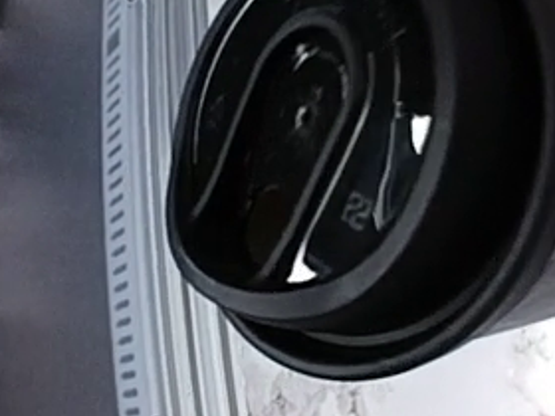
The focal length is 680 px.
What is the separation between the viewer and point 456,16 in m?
0.091

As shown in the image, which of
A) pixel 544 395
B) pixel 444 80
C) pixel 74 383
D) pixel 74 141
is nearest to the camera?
pixel 444 80

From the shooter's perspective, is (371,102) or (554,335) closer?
(371,102)

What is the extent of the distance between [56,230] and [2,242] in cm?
12.8

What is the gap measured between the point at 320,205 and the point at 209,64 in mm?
43

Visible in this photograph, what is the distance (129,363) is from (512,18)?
13.34 inches

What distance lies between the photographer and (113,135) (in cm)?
43.6

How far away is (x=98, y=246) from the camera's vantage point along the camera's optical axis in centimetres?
43.4

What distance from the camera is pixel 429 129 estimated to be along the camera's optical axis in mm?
91

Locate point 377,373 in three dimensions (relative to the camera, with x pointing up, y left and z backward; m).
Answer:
(-0.026, -0.015, -0.106)

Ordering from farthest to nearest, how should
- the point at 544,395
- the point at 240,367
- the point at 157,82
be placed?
the point at 157,82, the point at 240,367, the point at 544,395

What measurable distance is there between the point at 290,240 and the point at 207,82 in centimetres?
4.0

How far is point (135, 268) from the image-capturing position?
394mm

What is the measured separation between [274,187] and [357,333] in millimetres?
29

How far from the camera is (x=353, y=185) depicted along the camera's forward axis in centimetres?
10.2

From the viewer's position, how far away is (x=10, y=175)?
1.933ft

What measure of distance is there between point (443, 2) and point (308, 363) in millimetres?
62

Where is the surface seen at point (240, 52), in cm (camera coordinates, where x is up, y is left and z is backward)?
(2.9, 0.7, -12.6)

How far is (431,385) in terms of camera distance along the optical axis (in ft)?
0.755

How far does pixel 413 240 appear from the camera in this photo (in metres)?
0.091

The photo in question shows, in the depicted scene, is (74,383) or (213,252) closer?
(213,252)

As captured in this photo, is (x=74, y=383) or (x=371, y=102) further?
(x=74, y=383)

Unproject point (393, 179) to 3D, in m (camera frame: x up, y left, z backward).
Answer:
(0.004, -0.017, -0.097)
